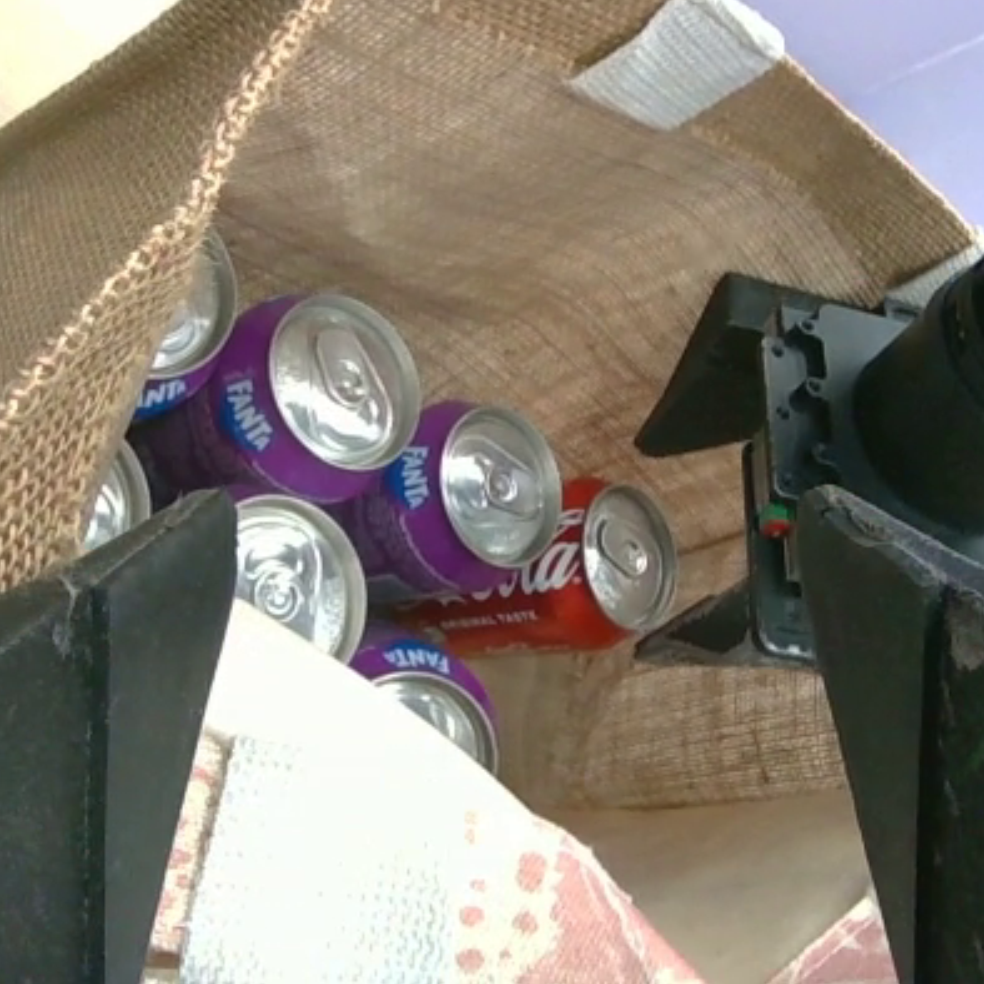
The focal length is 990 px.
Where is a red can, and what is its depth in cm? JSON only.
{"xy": [600, 588], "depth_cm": 34.6}
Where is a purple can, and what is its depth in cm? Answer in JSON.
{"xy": [308, 408], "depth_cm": 27.9}
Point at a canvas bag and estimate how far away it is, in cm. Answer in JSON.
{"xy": [350, 103], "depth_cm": 22.9}
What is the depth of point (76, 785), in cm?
9.7
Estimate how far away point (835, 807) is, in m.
0.311
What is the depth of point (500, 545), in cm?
31.9
